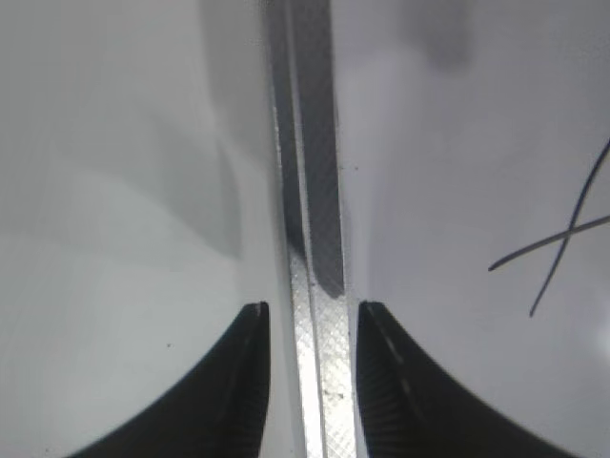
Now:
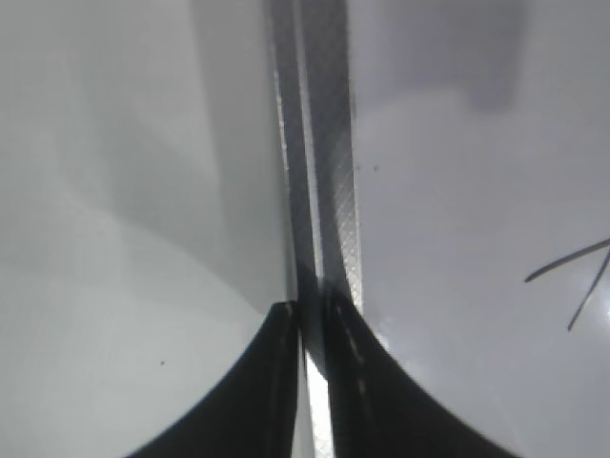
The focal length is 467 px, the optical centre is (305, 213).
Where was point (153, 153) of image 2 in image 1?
[180, 159]
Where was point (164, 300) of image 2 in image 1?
[182, 288]
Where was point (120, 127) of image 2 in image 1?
[154, 136]
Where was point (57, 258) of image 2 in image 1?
[93, 248]
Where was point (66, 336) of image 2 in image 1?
[95, 318]
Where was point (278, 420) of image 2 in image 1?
on the gripper
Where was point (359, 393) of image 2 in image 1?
on the gripper
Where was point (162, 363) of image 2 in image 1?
[177, 346]
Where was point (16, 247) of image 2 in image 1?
[59, 237]
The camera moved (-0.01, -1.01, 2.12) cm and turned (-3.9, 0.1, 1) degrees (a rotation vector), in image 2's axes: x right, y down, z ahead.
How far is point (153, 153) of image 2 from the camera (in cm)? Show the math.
Same point in image 1: (180, 159)
Lens distortion: small
With the camera's turn undone = (180, 159) rotated by (3.9, -0.1, -1) degrees = (177, 129)
Shift in x = 177 − 153 = 24 px
Pixels from centre = 177 − 305 = -128 px
Depth = (focal length × move right − pixels from centre × move ahead) ÷ shift = (467 × (-0.01) − (-128) × 2.12) ÷ 24 = (-4.67 − (-271.36)) ÷ 24 = 266.69 ÷ 24 = 11.1 cm
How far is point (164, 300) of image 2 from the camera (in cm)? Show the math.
Same point in image 1: (182, 288)
Lens distortion: small
With the camera's turn undone = (182, 288) rotated by (3.9, -0.1, -1) degrees = (183, 258)
Shift in y = 258 − 300 = -42 px
Pixels from centre = 258 − 213 = 45 px
Depth = (focal length × move down − pixels from centre × move ahead) ÷ shift = (467 × (-1.01) − 45 × 2.12) ÷ (-42) = (-471.67 − 95.4) ÷ (-42) = -567.07 ÷ (-42) = 13.5 cm
